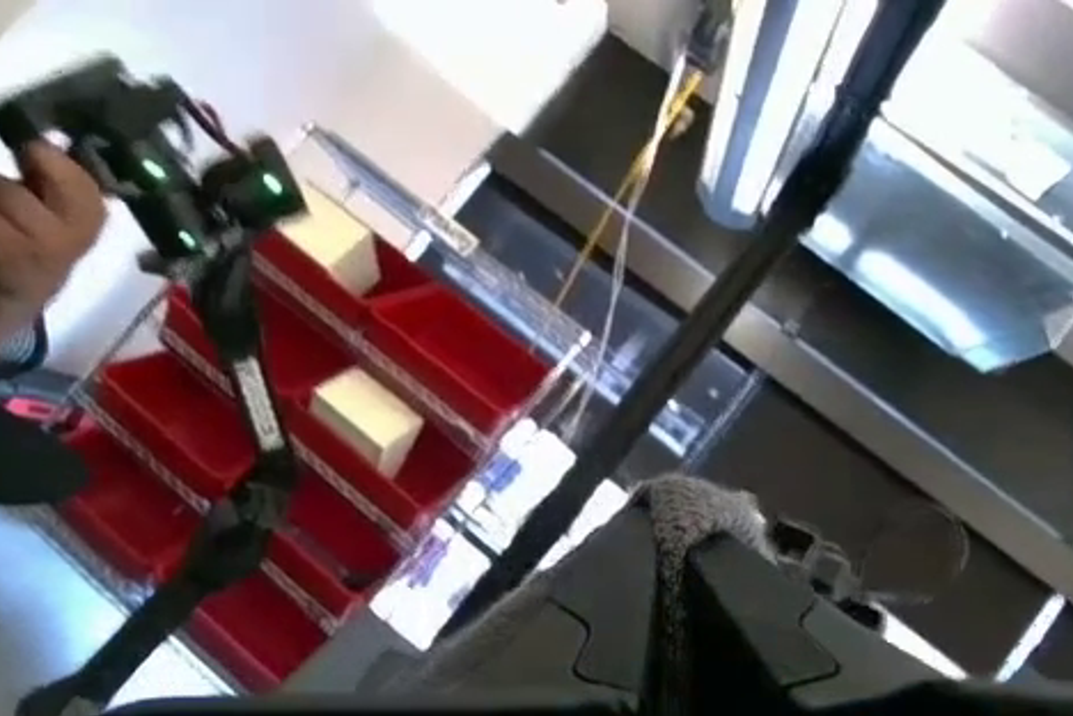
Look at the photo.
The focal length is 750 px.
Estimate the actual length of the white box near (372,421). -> 36.4 centimetres.
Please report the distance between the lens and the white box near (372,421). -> 247.3 centimetres.
